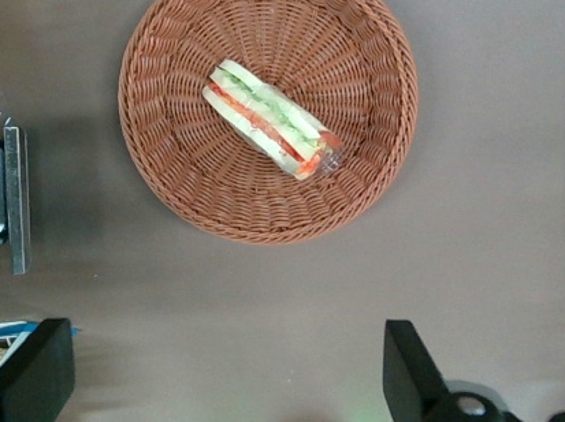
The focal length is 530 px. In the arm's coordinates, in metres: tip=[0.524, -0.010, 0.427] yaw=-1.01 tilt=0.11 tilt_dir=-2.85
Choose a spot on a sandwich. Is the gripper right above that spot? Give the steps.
Sandwich: at (272, 118)
Going straight down, the gripper lands at: (266, 120)
Error right in the picture ≈ 0.006 m
Error up in the picture ≈ 0.002 m
Picture right, in the arm's axes = (cos(yaw), sin(yaw)) = (cos(-1.01), sin(-1.01)) = (0.532, -0.847)
Picture up, in the arm's axes = (-sin(yaw), cos(yaw)) = (0.847, 0.532)
Move = error right × picture right + error up × picture up = 0.006 × (0.532, -0.847) + 0.002 × (0.847, 0.532) = (0.005, -0.004) m
New position = tip + move = (0.524, -0.010) + (0.005, -0.004) = (0.529, -0.014) m
Distance to move = √(0.005² + (-0.004)²) = 0.006 m
Lined up (within 0.02 m)? 0.006 < 0.02, so yes
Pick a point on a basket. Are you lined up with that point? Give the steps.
Basket: at (173, 164)
Going straight down, the gripper lands at: (266, 120)
Error right in the picture ≈ -0.103 m
Error up in the picture ≈ -0.062 m
Picture right, in the arm's axes = (cos(yaw), sin(yaw)) = (cos(-1.01), sin(-1.01)) = (0.532, -0.847)
Picture up, in the arm's axes = (-sin(yaw), cos(yaw)) = (0.847, 0.532)
Move = error right × picture right + error up × picture up = -0.103 × (0.532, -0.847) + (-0.062) × (0.847, 0.532) = (-0.107, 0.054) m
New position = tip + move = (0.524, -0.010) + (-0.107, 0.054) = (0.417, 0.044) m
Distance to move = √((-0.107)² + 0.054²) = 0.120 m
Lined up (within 0.02 m)? 0.120 ≥ 0.02, so no
